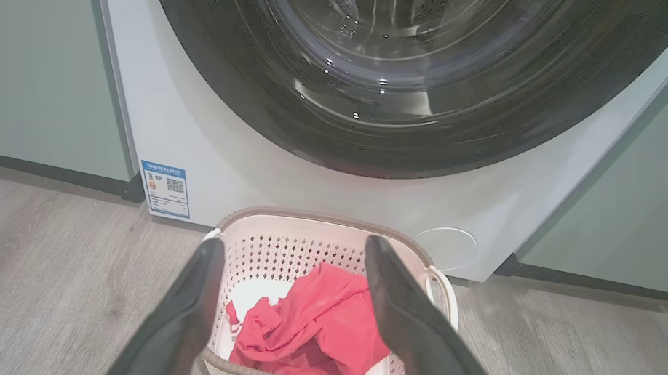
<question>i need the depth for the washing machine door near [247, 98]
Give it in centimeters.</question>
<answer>41.2 cm from the camera.</answer>
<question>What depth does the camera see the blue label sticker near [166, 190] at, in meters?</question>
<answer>Close to 0.565 m.</answer>
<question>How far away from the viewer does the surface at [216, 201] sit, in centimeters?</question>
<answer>It's about 57.0 cm away.</answer>
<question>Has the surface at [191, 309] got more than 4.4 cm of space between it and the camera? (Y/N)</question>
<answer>Y</answer>
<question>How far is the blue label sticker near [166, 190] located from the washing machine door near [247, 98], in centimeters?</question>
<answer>Estimated: 25.4 cm.</answer>
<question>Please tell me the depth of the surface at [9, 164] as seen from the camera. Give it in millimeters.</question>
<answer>I'd estimate 609 mm.</answer>
